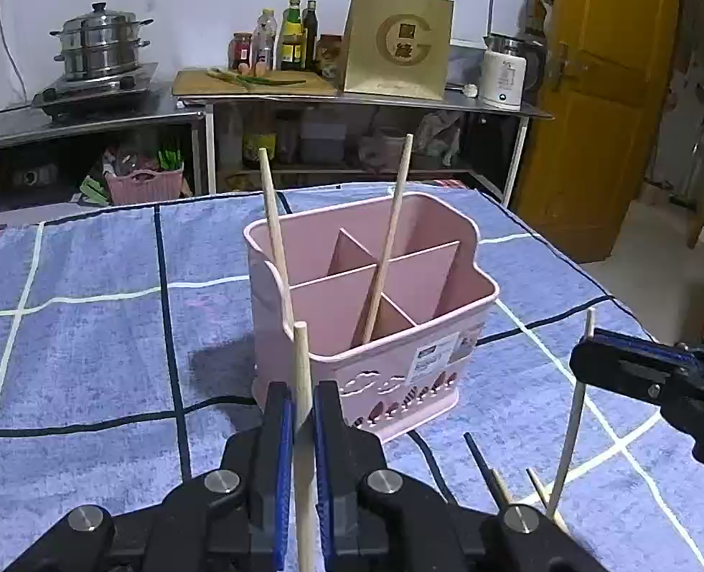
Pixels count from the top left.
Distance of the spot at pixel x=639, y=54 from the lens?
about 137.0 cm
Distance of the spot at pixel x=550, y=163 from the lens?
about 152.3 cm
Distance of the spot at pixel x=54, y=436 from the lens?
about 25.5 cm
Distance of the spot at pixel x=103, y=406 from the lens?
about 28.6 cm
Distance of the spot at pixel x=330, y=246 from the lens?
about 30.1 cm
